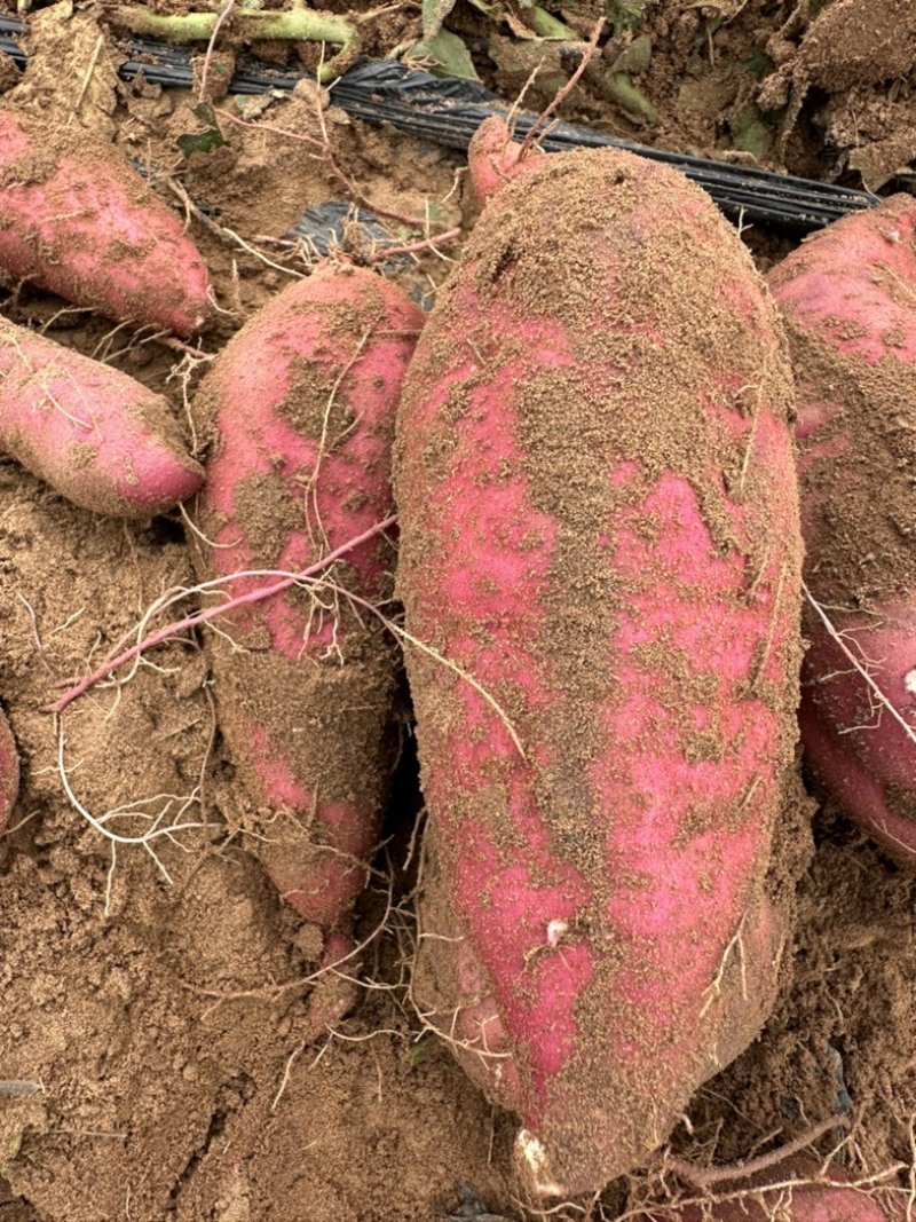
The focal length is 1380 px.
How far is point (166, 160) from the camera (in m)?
0.456
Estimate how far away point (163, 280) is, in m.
0.419
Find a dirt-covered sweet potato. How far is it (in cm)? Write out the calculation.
Pixel: (600, 656)
Opposite edges: (592, 1184), (607, 150)
Size in pixels = sqrt((607 - 592)**2 + (1184 - 150)**2) = 1034 px
Real size ~ 24.5 cm
Distance = focal length * real size / size in pixels = 1380 * 24.5 / 1034 = 32.7 cm
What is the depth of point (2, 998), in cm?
36.7
